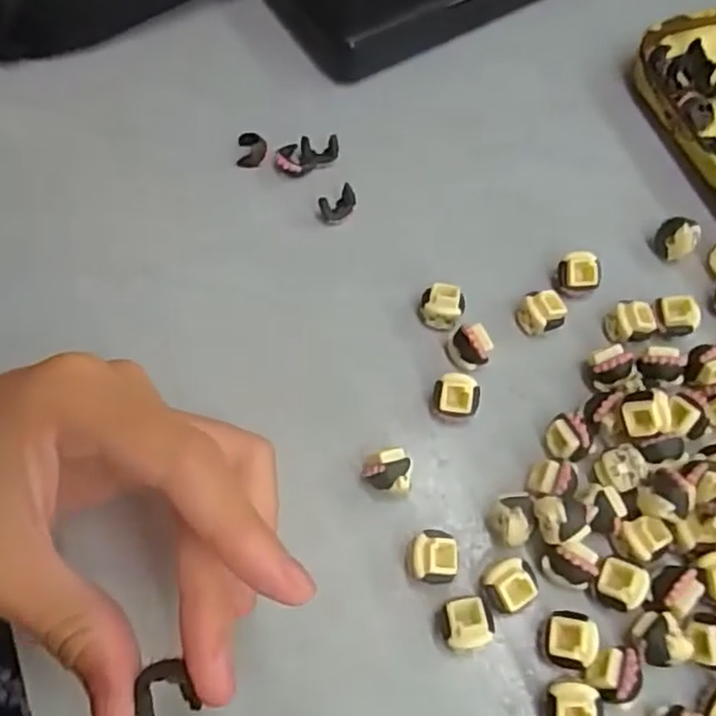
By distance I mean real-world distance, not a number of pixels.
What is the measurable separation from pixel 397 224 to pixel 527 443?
0.103 meters

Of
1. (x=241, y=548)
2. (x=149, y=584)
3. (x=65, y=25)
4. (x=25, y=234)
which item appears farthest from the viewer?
(x=65, y=25)

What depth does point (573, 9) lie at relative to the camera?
0.330 m

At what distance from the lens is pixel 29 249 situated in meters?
0.273

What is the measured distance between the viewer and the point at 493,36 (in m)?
0.320

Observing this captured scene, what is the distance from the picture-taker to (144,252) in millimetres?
269

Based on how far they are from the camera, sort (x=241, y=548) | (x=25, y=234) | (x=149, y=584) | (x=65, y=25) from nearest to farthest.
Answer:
1. (x=241, y=548)
2. (x=149, y=584)
3. (x=25, y=234)
4. (x=65, y=25)

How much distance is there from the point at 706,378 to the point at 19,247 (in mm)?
265

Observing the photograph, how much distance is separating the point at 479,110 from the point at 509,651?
22.2cm

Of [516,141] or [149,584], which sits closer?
[149,584]

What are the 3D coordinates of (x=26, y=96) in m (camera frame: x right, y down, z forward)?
(-0.148, -0.117, 0.307)

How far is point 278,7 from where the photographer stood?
1.077 feet

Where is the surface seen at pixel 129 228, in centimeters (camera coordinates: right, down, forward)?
(-9.1, -5.1, 27.3)

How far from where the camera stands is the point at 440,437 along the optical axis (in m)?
0.240

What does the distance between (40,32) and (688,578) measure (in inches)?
13.48

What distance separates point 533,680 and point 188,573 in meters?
0.115

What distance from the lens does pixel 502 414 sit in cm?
24.5

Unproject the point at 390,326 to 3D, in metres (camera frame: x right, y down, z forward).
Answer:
(0.013, -0.012, 0.258)

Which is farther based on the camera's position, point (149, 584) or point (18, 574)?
point (149, 584)

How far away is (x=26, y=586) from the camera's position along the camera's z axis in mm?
170

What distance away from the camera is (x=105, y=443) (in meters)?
0.166

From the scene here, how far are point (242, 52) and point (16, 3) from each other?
0.098 m

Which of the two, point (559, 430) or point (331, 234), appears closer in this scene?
point (559, 430)
